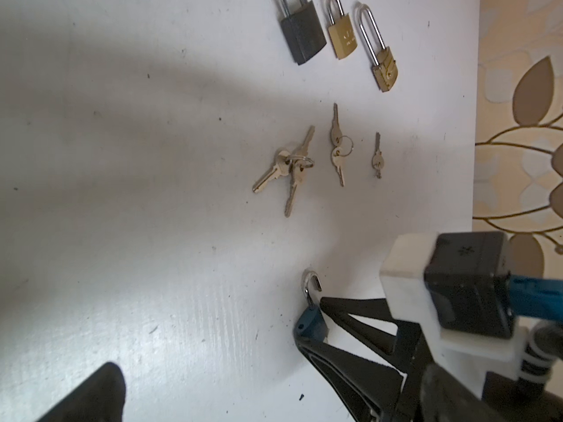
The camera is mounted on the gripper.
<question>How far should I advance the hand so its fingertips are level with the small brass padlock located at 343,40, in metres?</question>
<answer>0.204 m</answer>
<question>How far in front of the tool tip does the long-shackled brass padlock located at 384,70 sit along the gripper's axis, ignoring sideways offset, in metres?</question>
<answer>0.243 m</answer>
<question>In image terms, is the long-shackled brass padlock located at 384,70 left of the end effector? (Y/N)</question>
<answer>N</answer>
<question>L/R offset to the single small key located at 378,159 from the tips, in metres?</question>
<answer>0.106 m to the right</answer>
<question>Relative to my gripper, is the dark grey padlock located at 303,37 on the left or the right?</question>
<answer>Right</answer>
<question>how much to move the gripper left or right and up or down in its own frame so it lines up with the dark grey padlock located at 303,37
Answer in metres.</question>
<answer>0.022 m to the right; 0.097 m up</answer>
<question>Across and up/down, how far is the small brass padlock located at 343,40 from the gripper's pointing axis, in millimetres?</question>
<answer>58 mm to the right; 97 mm up</answer>
